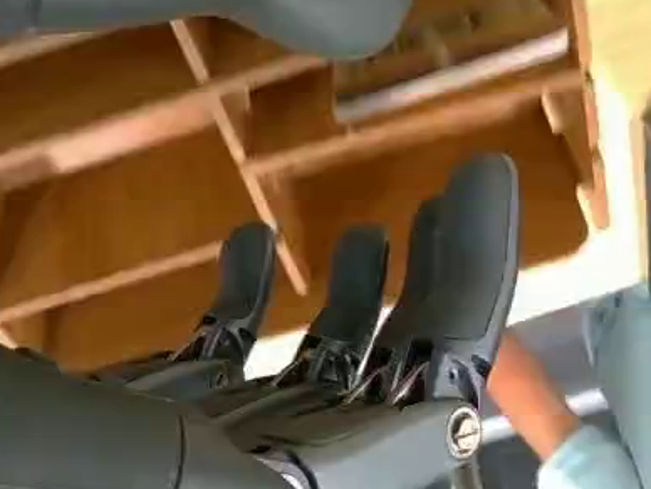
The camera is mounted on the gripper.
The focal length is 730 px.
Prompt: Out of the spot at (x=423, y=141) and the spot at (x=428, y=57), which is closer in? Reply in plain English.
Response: That would be the spot at (x=428, y=57).

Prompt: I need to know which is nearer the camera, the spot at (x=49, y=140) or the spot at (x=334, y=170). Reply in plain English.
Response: The nearer one is the spot at (x=49, y=140).

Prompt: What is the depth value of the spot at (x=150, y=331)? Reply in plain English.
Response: It's 25.8 cm away.

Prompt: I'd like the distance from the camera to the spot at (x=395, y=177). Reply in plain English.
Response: About 25.9 cm.

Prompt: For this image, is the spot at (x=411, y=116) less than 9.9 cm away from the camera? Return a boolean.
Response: False

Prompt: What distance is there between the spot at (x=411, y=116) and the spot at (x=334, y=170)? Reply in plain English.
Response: Looks like 6.7 cm.

